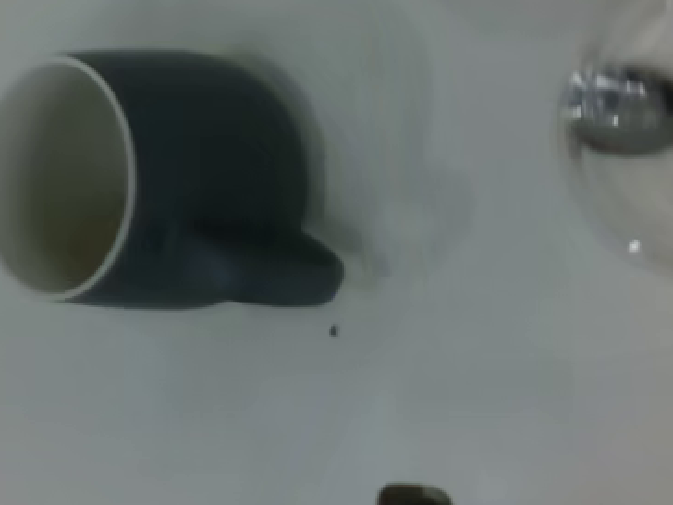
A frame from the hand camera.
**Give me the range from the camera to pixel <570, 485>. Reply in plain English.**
Pixel <570, 485> appears at a camera distance of 34.8 centimeters.

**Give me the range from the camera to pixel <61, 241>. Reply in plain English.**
Pixel <61, 241> appears at a camera distance of 37.5 centimeters.

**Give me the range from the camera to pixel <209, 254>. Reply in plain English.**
Pixel <209, 254> appears at a camera distance of 33.6 centimeters.

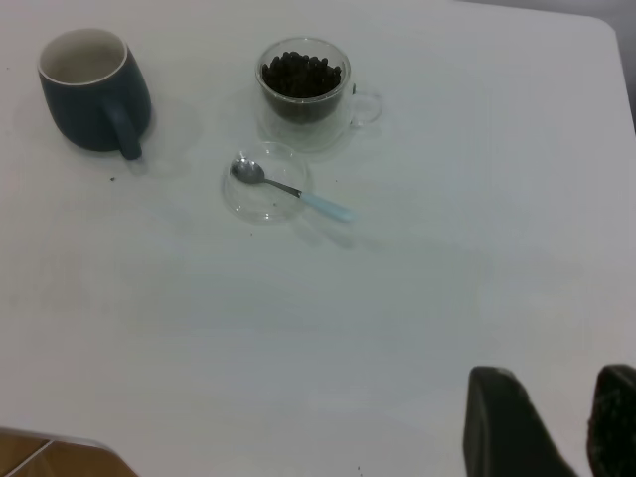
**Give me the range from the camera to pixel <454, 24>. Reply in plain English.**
Pixel <454, 24> appears at a camera distance of 70.1 centimeters.

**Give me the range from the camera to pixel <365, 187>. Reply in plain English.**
Pixel <365, 187> appears at a camera distance of 57.8 centimeters.

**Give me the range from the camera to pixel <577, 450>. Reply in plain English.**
Pixel <577, 450> appears at a camera distance of 45.3 centimeters.

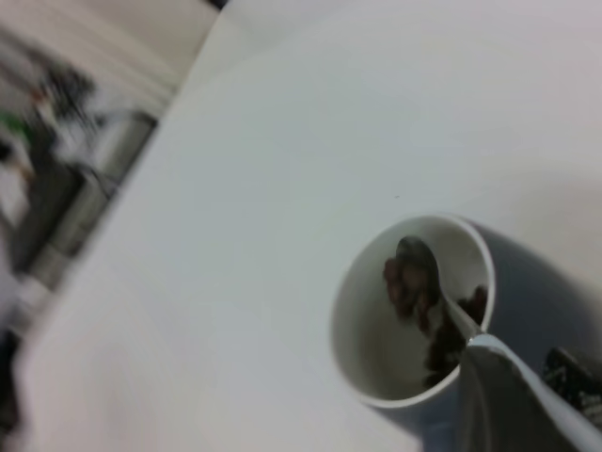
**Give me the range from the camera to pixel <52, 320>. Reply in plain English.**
Pixel <52, 320> appears at a camera distance of 75.3 centimeters.

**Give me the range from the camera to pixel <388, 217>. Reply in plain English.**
Pixel <388, 217> appears at a camera distance of 37.1 centimeters.

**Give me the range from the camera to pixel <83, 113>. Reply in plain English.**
Pixel <83, 113> appears at a camera distance of 146.9 centimeters.

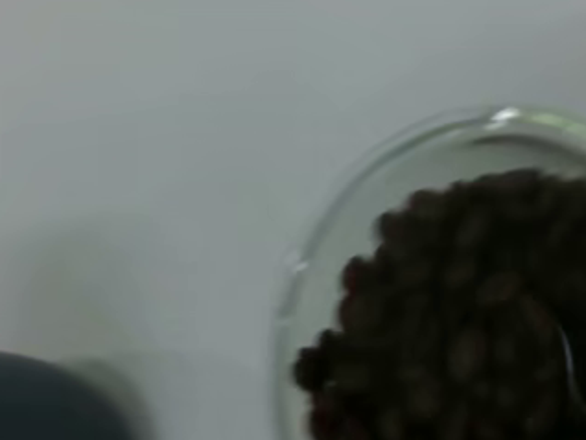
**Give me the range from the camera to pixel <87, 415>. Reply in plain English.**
Pixel <87, 415> appears at a camera distance of 32.5 centimeters.

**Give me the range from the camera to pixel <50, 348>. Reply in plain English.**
Pixel <50, 348> appears at a camera distance of 37.6 centimeters.

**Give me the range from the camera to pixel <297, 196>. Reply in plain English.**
Pixel <297, 196> appears at a camera distance of 32.3 centimeters.

